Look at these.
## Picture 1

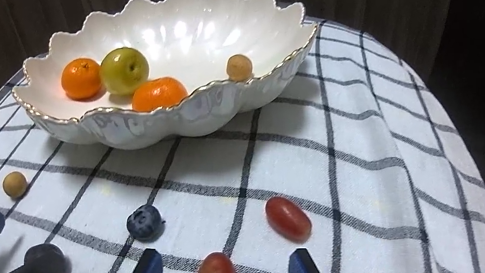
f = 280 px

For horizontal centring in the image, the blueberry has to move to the right.
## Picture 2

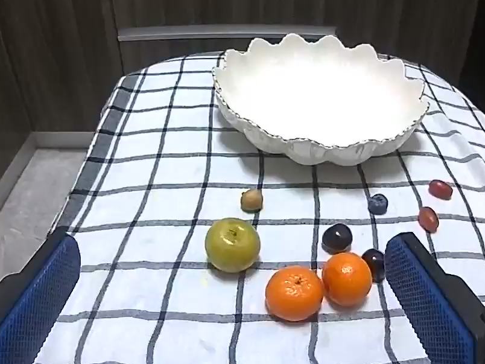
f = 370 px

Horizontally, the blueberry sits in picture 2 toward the right.
